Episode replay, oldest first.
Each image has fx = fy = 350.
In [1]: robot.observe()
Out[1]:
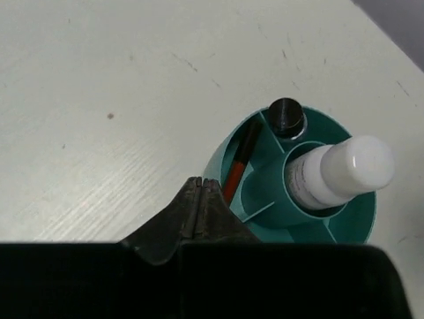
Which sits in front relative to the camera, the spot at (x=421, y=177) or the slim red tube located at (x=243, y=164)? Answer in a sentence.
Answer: Checking the spot at (x=421, y=177) against the slim red tube located at (x=243, y=164), the one with less depth is the slim red tube located at (x=243, y=164).
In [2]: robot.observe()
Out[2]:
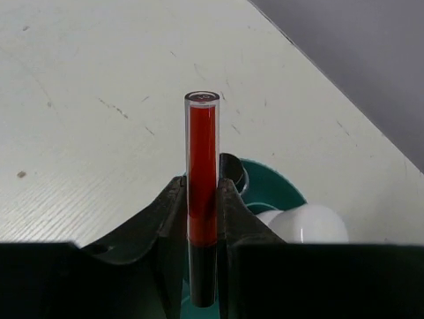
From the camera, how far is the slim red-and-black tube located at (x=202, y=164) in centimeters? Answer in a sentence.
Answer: The slim red-and-black tube located at (x=202, y=164) lies at roughly 13.4 cm from the camera.
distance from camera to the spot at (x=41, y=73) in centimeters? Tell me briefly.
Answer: The spot at (x=41, y=73) sits 34.4 cm from the camera.
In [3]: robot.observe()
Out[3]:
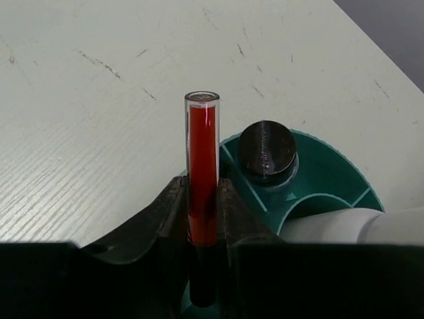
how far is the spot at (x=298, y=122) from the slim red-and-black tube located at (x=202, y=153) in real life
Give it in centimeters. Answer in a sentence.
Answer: The distance from the slim red-and-black tube located at (x=202, y=153) to the spot at (x=298, y=122) is 22.1 cm.
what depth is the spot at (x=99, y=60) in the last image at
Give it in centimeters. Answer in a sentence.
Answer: From where the picture was taken, the spot at (x=99, y=60) in the last image is about 27.0 cm away.
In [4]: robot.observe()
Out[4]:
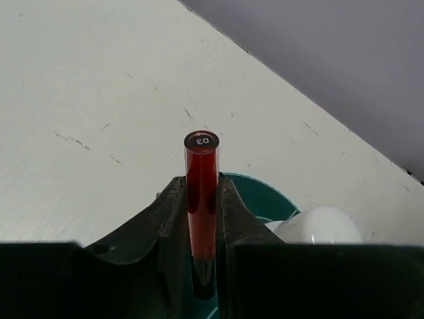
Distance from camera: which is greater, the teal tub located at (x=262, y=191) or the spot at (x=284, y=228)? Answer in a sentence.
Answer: Of the pair the teal tub located at (x=262, y=191) and the spot at (x=284, y=228), the one farther out is the teal tub located at (x=262, y=191).
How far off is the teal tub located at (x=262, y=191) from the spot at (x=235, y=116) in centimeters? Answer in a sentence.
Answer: The spot at (x=235, y=116) and the teal tub located at (x=262, y=191) sit about 16.9 cm from each other.
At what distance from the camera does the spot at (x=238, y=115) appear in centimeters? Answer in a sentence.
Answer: The distance between the lens and the spot at (x=238, y=115) is 43.5 cm.
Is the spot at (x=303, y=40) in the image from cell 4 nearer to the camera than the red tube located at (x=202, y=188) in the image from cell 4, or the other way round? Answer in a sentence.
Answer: Weighing the red tube located at (x=202, y=188) in the image from cell 4 against the spot at (x=303, y=40) in the image from cell 4 for camera distance, the nearer is the red tube located at (x=202, y=188) in the image from cell 4.
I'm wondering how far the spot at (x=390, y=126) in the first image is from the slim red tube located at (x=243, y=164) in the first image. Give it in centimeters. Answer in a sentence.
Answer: The Euclidean distance from the slim red tube located at (x=243, y=164) in the first image to the spot at (x=390, y=126) in the first image measures 27.4 cm.
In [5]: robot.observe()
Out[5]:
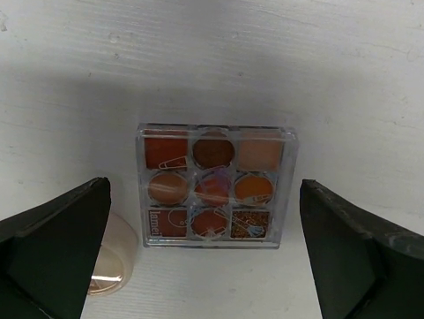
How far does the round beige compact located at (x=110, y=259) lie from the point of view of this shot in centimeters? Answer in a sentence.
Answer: In camera coordinates, the round beige compact located at (x=110, y=259) has a depth of 17.6 cm.
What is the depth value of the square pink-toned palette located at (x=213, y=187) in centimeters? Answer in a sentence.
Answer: From the viewpoint of this photo, the square pink-toned palette located at (x=213, y=187) is 16.6 cm away.
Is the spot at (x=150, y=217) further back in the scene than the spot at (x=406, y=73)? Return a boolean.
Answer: true
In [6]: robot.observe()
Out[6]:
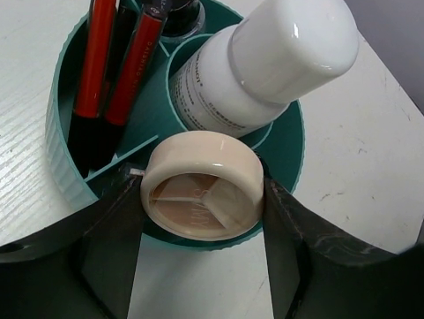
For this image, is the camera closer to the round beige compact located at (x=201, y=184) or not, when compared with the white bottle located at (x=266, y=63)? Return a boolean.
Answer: false
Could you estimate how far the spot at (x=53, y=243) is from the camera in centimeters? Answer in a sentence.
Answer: The distance from the camera to the spot at (x=53, y=243) comes out to 7.9 cm.
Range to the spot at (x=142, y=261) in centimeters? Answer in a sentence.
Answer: From the viewpoint of this photo, the spot at (x=142, y=261) is 24.9 cm away.
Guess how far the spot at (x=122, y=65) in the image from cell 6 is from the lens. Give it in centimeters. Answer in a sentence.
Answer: Relative to the camera, the spot at (x=122, y=65) in the image from cell 6 sits at a depth of 17.7 cm.
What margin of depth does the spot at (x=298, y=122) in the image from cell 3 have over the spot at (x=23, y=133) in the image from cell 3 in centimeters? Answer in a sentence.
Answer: The offset in depth of the spot at (x=298, y=122) in the image from cell 3 relative to the spot at (x=23, y=133) in the image from cell 3 is 9.9 cm.
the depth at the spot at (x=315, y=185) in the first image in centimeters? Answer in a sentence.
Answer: The z-distance from the camera to the spot at (x=315, y=185) in the first image is 23.7 cm.
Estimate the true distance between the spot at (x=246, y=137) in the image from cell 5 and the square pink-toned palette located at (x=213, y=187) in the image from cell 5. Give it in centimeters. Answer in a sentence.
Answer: The actual distance between the spot at (x=246, y=137) in the image from cell 5 and the square pink-toned palette located at (x=213, y=187) in the image from cell 5 is close to 3.0 cm.
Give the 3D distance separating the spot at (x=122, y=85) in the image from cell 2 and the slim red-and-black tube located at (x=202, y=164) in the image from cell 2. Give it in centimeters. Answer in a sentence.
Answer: As the crow flies, the spot at (x=122, y=85) in the image from cell 2 to the slim red-and-black tube located at (x=202, y=164) in the image from cell 2 is 27.1 cm.
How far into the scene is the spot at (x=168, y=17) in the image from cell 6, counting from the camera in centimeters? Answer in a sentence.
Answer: The camera is separated from the spot at (x=168, y=17) in the image from cell 6 by 16.9 cm.
